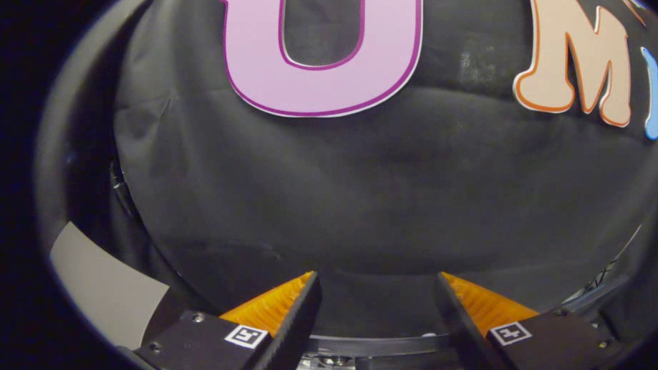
the surface at [237, 231] → the black cloth wall at [377, 191] length: 30 cm
est. distance the surface at [339, 134] to the surface at [417, 74]: 12 cm
z offset the black cloth wall at [377, 191] from the surface at [451, 303]: 21 cm
estimated depth of the surface at [237, 231]: 44 cm
the surface at [339, 134] range from camera: 29 cm
the surface at [417, 74] distance from viewpoint: 21 cm
